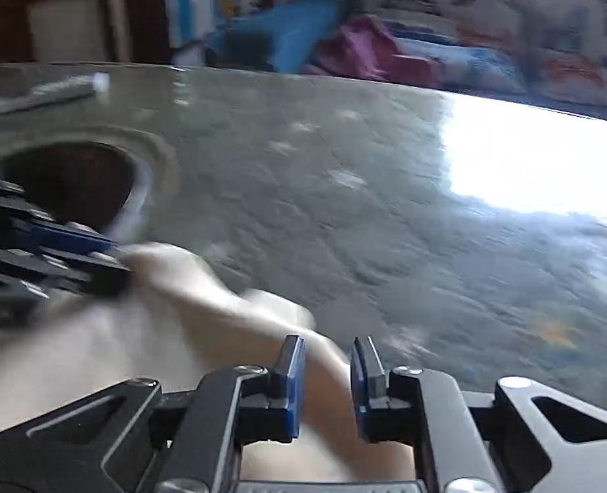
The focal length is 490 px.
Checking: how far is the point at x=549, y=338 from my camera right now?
About 8.8 inches from the camera.

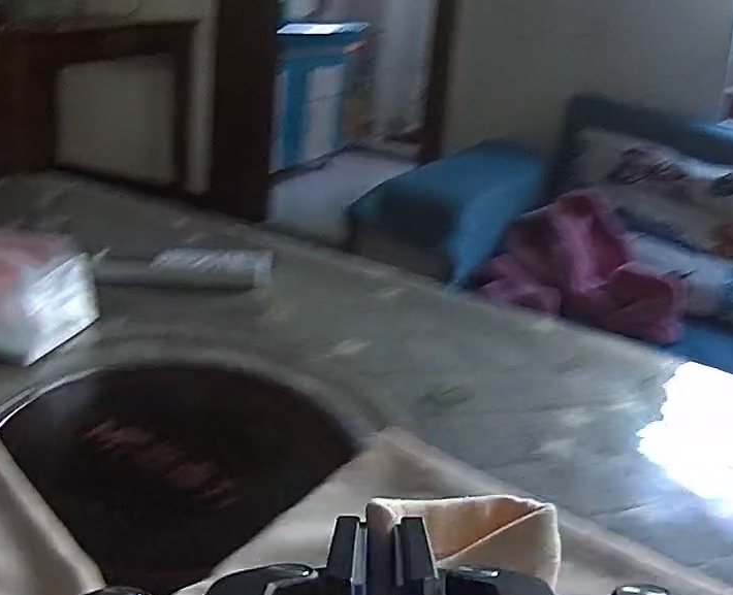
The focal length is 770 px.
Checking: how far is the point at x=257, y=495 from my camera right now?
About 16.1 inches from the camera.

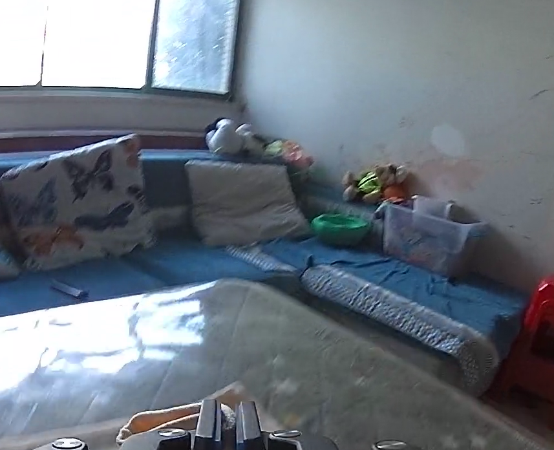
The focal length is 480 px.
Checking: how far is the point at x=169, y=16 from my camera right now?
About 118.3 inches from the camera.

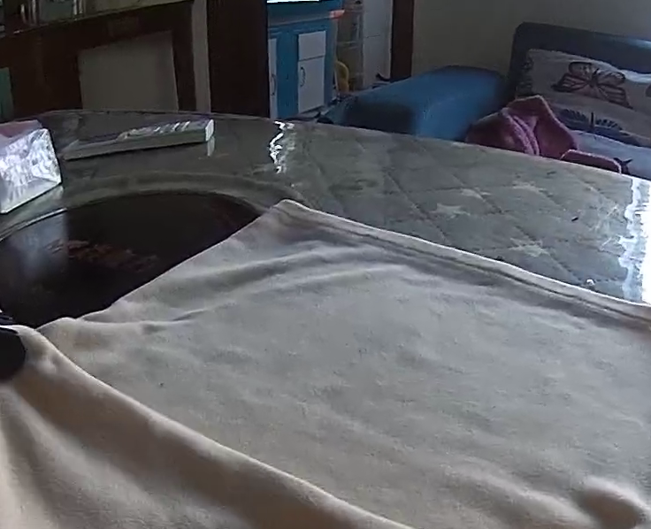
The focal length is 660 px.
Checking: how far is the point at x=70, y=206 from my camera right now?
About 20.8 inches from the camera.

